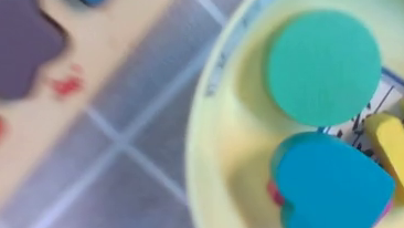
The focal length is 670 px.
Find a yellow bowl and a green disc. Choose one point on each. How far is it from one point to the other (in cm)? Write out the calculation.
Yellow bowl: pixel (232, 198), depth ~ 21.7 cm
Green disc: pixel (322, 69), depth ~ 19.8 cm
Offset in the image plane ~ 4.7 cm
Depth offset = 21.7 - 19.8 = 1.9 cm
Total distance = sqrt(offset in the image plane**2 + depth offset**2) = sqrt(4.7**2 + 1.9**2) = 5.1 cm
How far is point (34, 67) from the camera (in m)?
0.200
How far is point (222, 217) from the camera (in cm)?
20.4
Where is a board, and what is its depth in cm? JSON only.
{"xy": [133, 22], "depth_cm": 20.6}
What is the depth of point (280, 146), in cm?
20.5
